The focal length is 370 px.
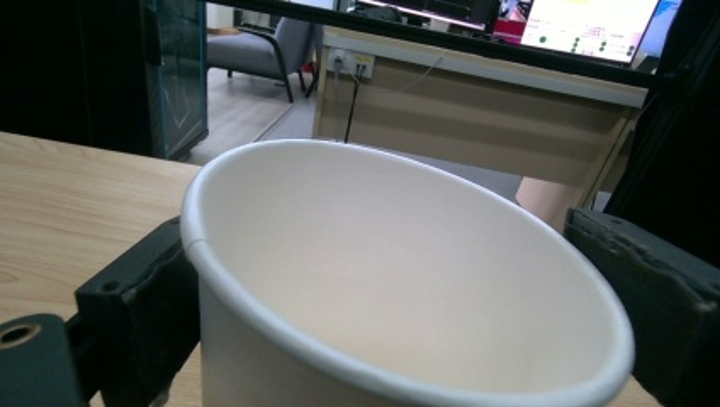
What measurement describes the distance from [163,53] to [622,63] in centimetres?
190.3

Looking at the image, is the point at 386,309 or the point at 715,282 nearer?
the point at 715,282

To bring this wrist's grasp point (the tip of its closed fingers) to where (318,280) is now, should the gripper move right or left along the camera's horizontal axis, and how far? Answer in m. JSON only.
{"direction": "left", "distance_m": 0.020}

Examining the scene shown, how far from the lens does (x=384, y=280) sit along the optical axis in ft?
0.37

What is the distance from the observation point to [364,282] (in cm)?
11.2

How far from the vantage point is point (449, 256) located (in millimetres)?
107

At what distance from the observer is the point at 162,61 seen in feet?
4.48

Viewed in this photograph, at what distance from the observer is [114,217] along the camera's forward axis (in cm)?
27.6

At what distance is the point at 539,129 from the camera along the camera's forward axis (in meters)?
1.47

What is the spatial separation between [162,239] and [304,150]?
40 mm

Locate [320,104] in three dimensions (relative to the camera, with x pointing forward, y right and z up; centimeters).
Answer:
(149.0, -15.6, 39.9)

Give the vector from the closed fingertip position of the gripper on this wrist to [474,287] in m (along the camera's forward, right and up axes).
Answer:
(-0.012, 0.023, -0.016)

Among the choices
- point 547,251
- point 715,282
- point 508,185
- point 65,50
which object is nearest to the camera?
point 715,282

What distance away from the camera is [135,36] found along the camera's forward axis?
1217 millimetres

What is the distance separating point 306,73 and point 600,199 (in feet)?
9.95

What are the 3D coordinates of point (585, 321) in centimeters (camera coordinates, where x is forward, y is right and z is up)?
(7.1, 4.4, -2.3)

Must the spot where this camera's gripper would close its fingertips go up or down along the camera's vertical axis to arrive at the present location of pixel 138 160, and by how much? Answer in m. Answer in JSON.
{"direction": "up", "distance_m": 0.049}

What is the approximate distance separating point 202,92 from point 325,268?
6.688 ft

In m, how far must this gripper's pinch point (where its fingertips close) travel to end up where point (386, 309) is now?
0.03

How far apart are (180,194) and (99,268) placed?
0.11 metres

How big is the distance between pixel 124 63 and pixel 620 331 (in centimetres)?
151.4

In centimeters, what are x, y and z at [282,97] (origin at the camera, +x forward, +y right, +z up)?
(332.1, -68.5, 95.2)

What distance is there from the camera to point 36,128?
1.16m

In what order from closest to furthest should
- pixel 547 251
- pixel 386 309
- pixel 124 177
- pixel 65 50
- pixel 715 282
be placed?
pixel 715 282 < pixel 547 251 < pixel 386 309 < pixel 124 177 < pixel 65 50

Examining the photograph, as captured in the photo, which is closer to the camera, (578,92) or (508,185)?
(578,92)

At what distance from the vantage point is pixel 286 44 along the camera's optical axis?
3168mm

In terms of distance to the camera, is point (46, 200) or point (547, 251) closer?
point (547, 251)
